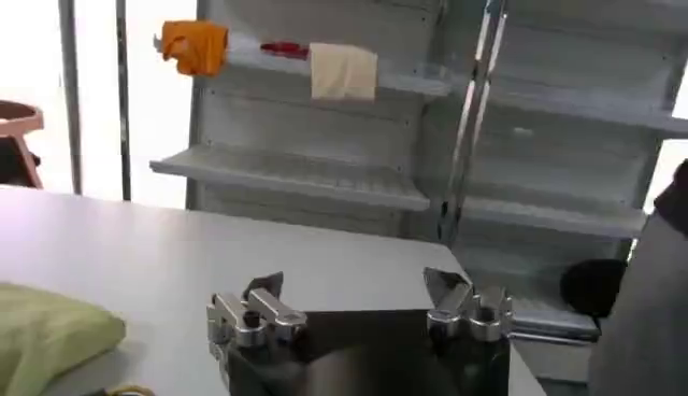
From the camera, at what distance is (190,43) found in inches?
40.27

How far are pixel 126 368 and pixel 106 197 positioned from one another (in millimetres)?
1883

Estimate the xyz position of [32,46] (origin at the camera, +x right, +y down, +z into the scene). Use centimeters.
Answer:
(-147.5, -73.8, 165.1)

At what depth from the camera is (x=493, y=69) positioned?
94.8 centimetres

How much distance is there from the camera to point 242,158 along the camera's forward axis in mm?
1331

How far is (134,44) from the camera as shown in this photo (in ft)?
5.268

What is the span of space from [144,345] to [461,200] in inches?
36.51

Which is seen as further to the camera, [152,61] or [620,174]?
[152,61]

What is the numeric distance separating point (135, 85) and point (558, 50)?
1.761 meters

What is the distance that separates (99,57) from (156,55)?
288 mm

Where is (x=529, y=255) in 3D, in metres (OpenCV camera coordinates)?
(0.736, 0.205, 1.437)

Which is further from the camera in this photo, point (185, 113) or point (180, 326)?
point (185, 113)

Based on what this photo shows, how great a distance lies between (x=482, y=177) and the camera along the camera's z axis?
1.394m

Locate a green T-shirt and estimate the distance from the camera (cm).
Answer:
[43,333], 25.2 cm

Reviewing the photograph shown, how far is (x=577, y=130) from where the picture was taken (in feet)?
4.425

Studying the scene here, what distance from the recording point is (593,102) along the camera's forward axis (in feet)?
3.885

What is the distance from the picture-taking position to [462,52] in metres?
1.063

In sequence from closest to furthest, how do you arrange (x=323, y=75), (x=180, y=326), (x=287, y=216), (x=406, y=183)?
(x=180, y=326), (x=323, y=75), (x=406, y=183), (x=287, y=216)
